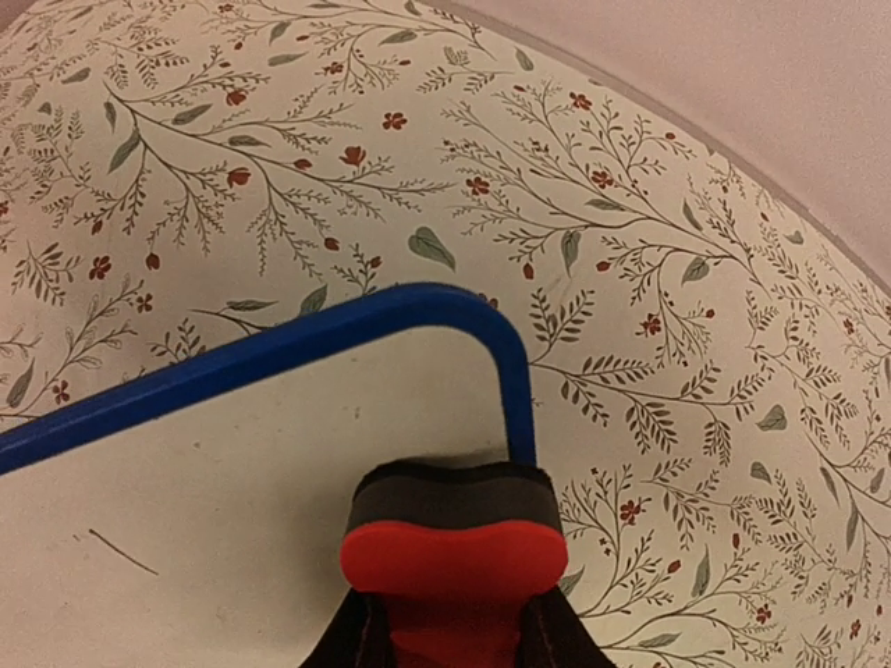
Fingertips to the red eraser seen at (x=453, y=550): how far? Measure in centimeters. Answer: 3.0 cm.
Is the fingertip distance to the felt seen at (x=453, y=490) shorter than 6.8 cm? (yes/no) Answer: Yes.
